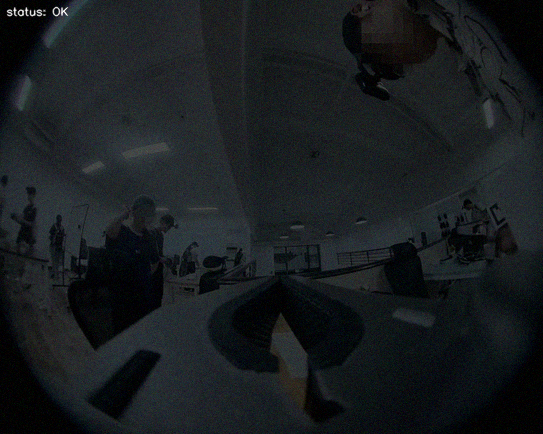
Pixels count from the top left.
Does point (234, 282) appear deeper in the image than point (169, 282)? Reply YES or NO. NO.
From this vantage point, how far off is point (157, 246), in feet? 4.3
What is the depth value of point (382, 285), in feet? 2.9
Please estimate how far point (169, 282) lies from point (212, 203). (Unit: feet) 14.3
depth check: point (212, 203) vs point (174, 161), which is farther point (212, 203)
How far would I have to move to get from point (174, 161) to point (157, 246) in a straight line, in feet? 9.3
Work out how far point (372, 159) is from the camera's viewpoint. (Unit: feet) 10.2
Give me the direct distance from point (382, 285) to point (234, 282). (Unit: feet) 4.1
